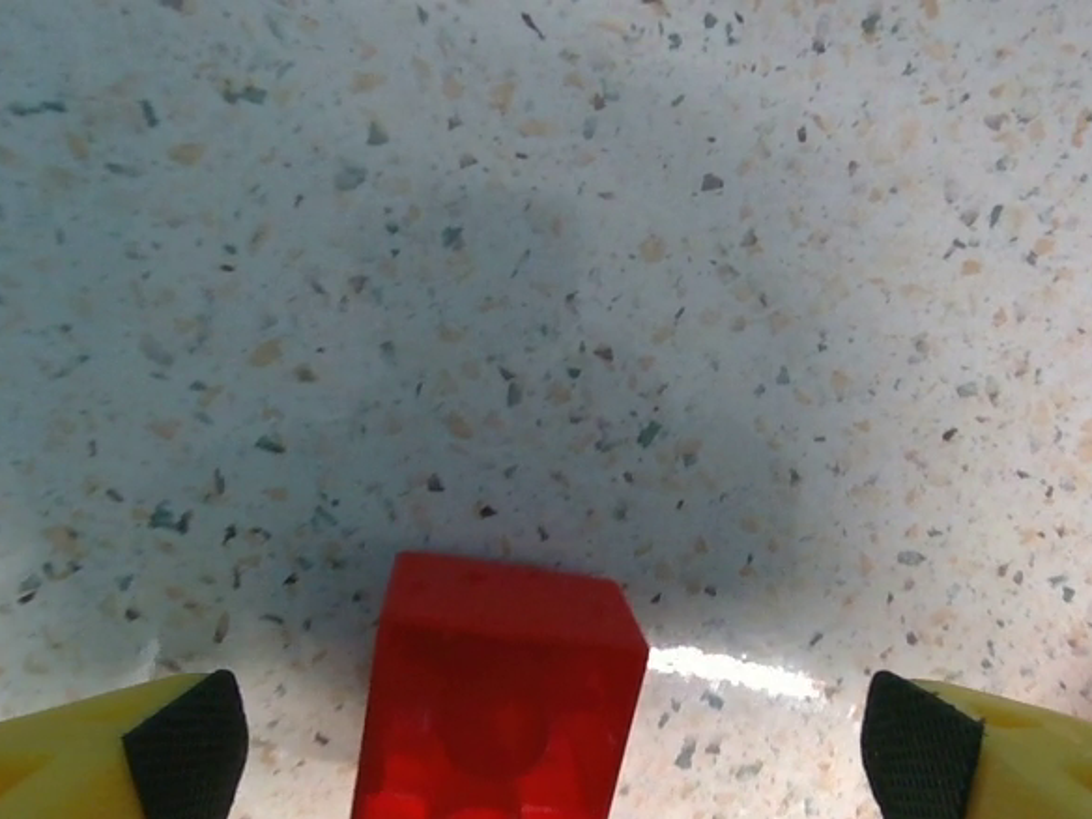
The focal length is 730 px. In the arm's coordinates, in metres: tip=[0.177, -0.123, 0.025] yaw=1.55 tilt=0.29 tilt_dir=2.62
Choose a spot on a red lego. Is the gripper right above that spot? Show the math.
Red lego: pixel (500, 728)
Where the gripper would land: (553, 715)
Offset right in the image ≈ -0.007 m
Offset up in the image ≈ 0.002 m
Image right, in the arm's axes = (cos(yaw), sin(yaw)) = (cos(1.55), sin(1.55)) = (0.021, 1.000)
Image up, in the arm's axes = (-sin(yaw), cos(yaw)) = (-1.000, 0.021)
Move = offset right × image right + offset up × image up = -0.007 × (0.021, 1.000) + 0.002 × (-1.000, 0.021) = (-0.002, -0.007) m
Goal = tip + move = (0.177, -0.123) + (-0.002, -0.007) = (0.175, -0.130) m
Length of the move = √((-0.002)² + (-0.007)²) = 0.007 m
Lined up (within 0.02 m)? 0.007 < 0.02, so yes
